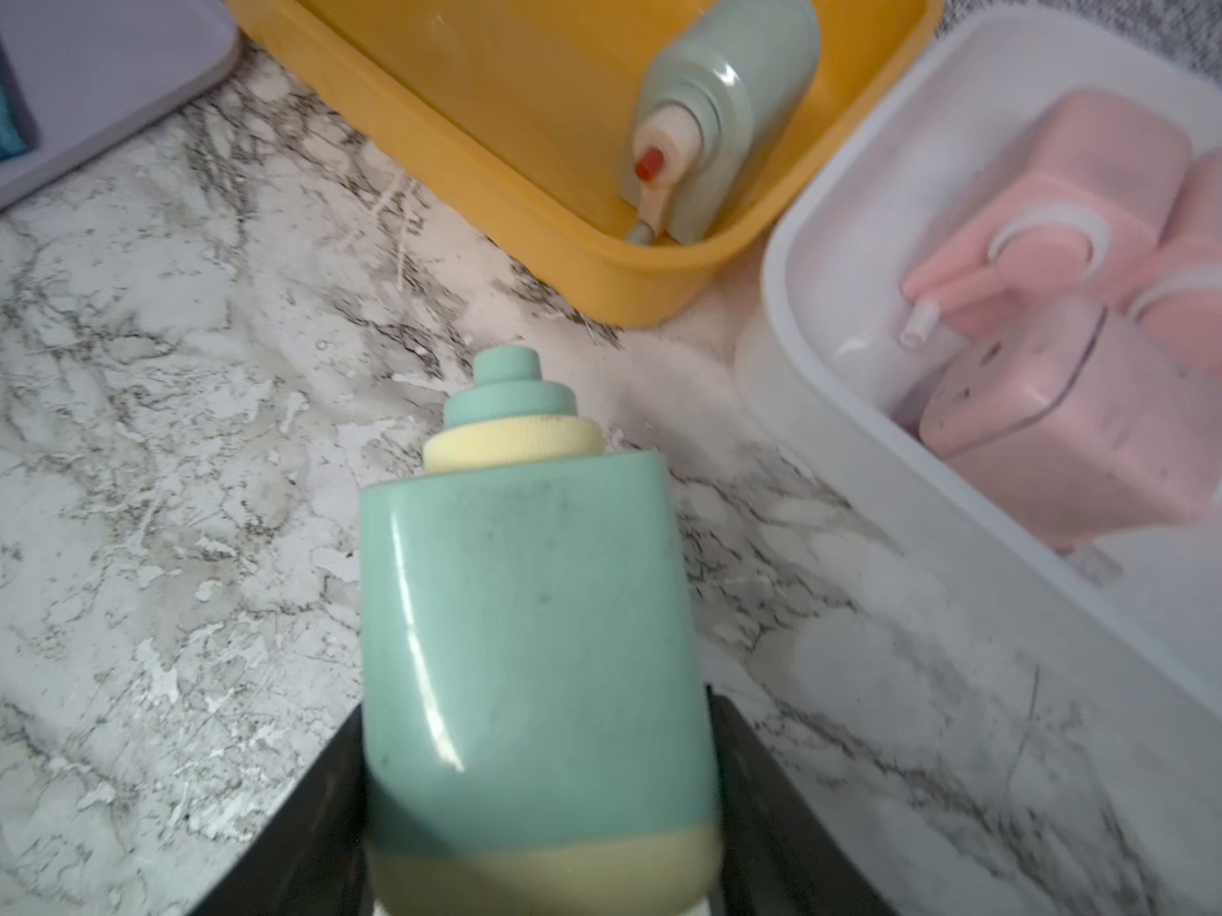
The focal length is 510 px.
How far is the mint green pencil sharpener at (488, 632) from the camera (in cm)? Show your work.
Physical size: about 5.1 cm
Edges: (361, 635), (693, 628)
Size in the image = sqrt((693 - 361)^2 + (635 - 628)^2) = 332 px
Depth = focal length * physical size / size in the image = 510 * 5.1 / 332 = 7.8 cm
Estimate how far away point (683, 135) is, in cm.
20.9
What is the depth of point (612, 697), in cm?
7.2
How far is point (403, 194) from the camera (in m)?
0.29
